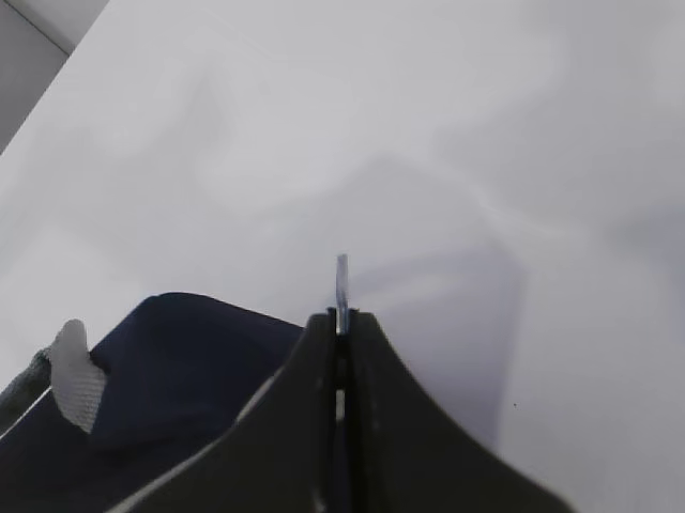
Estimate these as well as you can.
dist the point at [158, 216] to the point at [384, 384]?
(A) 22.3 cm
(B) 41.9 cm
B

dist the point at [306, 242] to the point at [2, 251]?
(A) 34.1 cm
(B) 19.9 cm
A

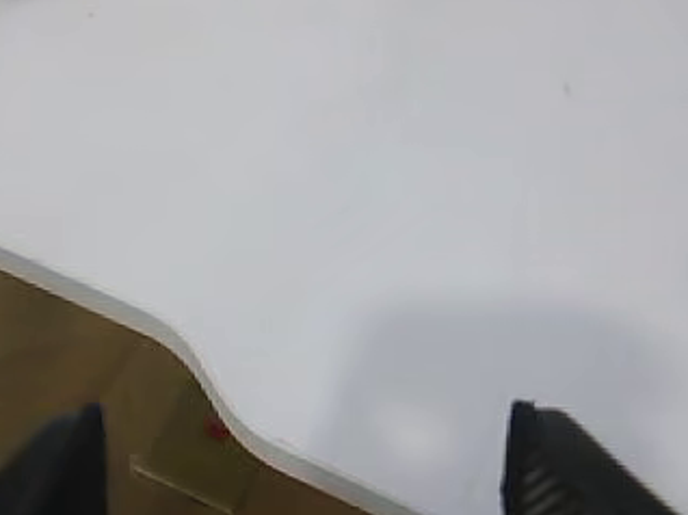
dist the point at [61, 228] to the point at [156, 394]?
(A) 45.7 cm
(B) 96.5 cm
B

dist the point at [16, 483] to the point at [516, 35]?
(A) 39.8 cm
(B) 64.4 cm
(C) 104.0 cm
A

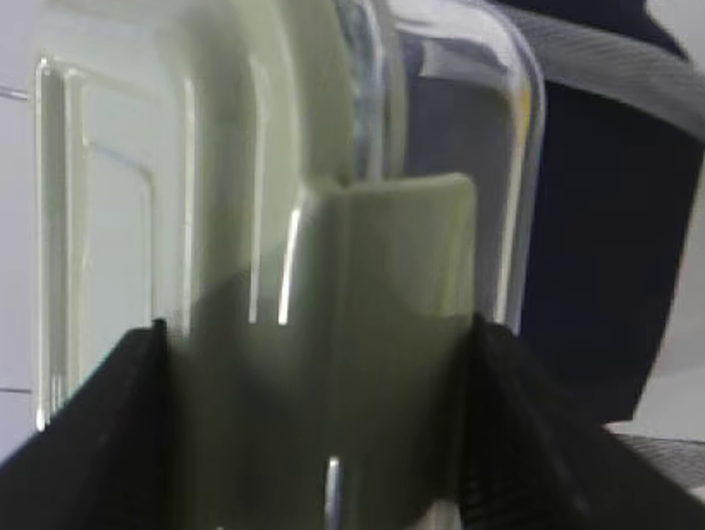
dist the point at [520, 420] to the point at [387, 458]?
1.8 cm

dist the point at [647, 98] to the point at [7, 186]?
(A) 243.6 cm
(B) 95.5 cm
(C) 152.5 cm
B

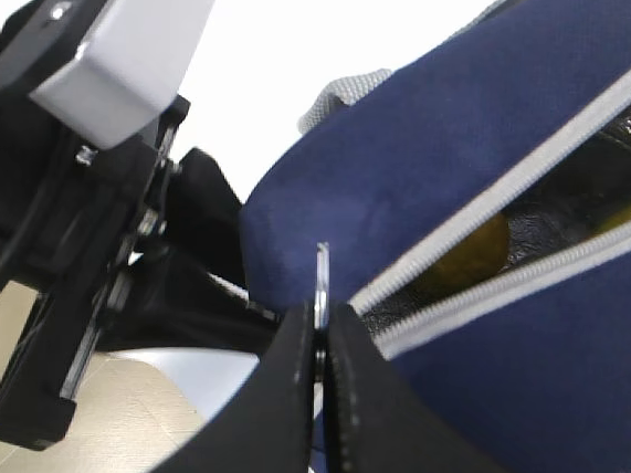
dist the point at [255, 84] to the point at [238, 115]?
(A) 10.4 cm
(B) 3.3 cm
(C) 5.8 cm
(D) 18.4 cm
B

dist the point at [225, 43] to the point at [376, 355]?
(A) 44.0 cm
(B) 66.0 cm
A

